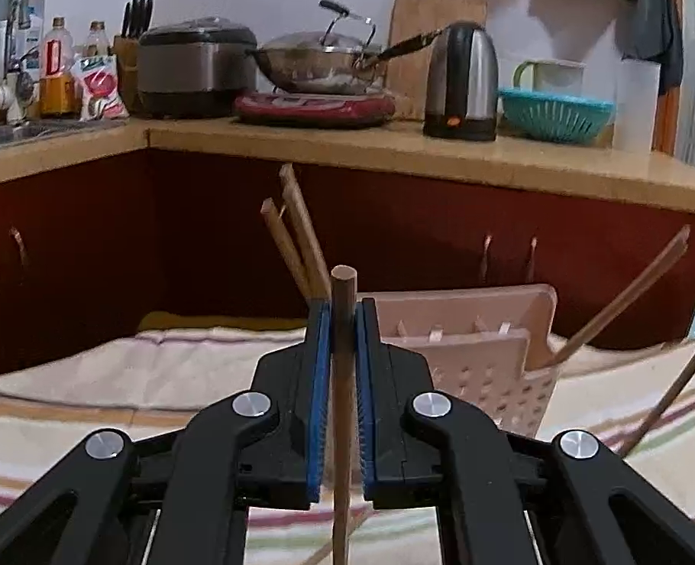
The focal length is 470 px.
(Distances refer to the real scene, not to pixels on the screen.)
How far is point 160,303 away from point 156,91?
1.587 ft

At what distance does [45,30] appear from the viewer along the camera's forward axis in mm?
933

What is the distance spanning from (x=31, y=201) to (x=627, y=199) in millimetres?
933

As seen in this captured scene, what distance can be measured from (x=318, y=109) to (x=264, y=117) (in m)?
0.12

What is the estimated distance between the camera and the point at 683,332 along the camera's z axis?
68.5 cm

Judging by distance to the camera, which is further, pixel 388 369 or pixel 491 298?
pixel 491 298

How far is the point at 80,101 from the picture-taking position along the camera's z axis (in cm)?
95.7

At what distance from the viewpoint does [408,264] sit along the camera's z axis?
30.92 inches

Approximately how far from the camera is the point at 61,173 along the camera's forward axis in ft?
2.22

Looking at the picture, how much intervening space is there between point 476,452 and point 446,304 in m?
0.29

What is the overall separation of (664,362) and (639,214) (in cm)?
25.7

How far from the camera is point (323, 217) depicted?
80.4 cm

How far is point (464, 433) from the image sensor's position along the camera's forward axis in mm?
73

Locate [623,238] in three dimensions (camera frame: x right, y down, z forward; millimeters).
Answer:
(437, -53, 655)

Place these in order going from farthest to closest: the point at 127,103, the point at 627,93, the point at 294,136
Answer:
the point at 127,103 → the point at 627,93 → the point at 294,136

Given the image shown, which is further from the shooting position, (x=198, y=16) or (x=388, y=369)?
(x=198, y=16)

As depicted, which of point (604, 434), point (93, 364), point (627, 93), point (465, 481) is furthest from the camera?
point (627, 93)

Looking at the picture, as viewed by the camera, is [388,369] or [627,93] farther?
[627,93]

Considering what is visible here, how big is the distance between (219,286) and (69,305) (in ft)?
1.02

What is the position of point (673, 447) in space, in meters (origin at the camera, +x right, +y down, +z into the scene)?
(0.310, 0.177, 0.359)

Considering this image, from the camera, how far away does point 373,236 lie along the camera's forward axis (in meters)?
0.79

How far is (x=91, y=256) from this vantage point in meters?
0.79

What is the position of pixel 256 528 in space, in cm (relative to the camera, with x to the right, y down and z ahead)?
(-6.3, 18.0, 30.4)
